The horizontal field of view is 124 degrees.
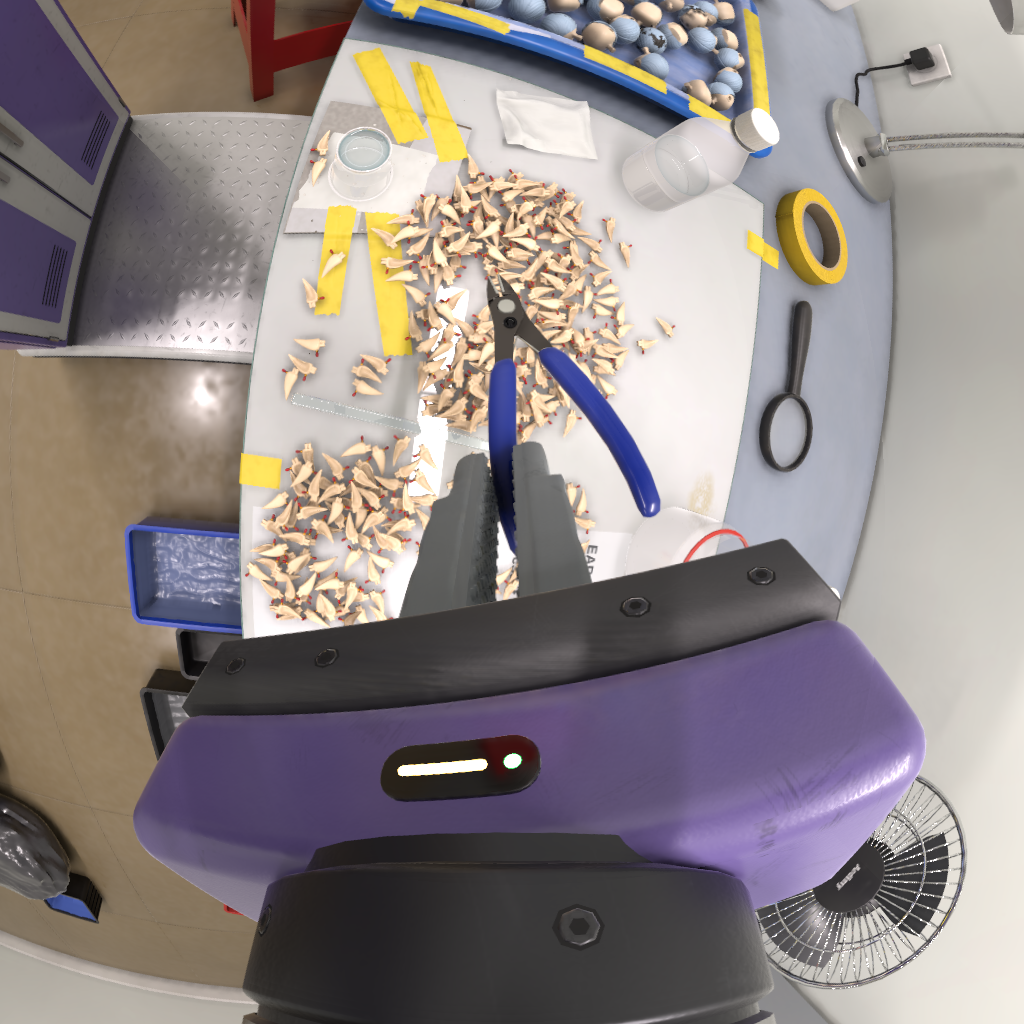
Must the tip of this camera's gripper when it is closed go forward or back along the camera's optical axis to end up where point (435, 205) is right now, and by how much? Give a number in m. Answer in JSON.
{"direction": "forward", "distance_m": 0.089}

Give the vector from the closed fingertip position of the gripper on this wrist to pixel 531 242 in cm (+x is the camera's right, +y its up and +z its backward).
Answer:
(1.6, 17.6, -11.2)

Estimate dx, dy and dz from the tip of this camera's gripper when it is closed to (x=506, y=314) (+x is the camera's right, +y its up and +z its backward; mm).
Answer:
(0, 75, -16)

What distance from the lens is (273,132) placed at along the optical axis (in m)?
0.616

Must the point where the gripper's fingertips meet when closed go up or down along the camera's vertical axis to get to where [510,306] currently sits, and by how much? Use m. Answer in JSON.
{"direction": "up", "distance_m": 0.079}

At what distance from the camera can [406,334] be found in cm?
29.6

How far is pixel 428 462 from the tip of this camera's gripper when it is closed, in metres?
0.148

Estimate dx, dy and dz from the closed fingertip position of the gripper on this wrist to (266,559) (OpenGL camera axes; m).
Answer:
(-0.166, -0.047, -0.109)

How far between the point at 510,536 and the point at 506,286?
0.385 feet

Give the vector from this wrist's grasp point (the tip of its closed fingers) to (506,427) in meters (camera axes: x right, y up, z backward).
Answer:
(0.000, 0.020, -0.003)

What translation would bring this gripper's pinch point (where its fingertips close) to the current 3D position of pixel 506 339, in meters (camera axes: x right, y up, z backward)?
(0.000, 0.061, -0.013)

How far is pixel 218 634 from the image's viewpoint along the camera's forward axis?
3.229ft

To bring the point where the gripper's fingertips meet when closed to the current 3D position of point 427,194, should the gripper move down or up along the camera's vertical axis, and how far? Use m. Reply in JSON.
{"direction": "up", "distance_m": 0.204}

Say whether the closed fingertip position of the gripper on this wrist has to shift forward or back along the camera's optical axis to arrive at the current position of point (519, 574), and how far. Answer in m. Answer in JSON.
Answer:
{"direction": "back", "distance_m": 0.083}

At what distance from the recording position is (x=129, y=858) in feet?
3.228

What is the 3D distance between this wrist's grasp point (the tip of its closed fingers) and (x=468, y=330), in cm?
16.8

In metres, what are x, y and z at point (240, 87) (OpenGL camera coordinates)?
(-0.650, 1.016, -0.674)

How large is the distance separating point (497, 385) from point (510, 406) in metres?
0.011

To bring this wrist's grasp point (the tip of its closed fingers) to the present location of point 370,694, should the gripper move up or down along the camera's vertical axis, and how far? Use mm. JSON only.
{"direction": "down", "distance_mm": 40}
